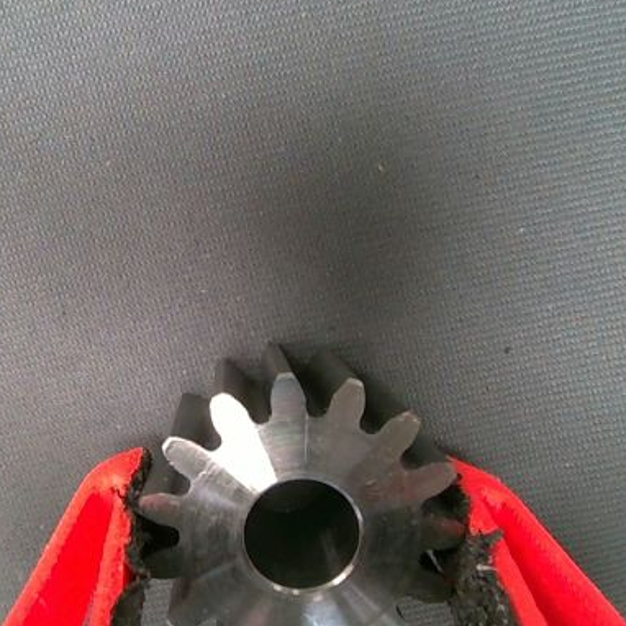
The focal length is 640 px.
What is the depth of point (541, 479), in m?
0.102
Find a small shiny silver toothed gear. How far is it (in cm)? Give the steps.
Pixel: (307, 530)
Opposite edges: (174, 436), (397, 599)
Size in pixels = sqrt((397 - 174)**2 + (599 - 436)**2) = 276 px
Physical size ~ 3.6 cm
Depth = focal length * physical size / size in pixels = 640 * 3.6 / 276 = 8.3 cm
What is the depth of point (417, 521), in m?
0.082
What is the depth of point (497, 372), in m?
0.100
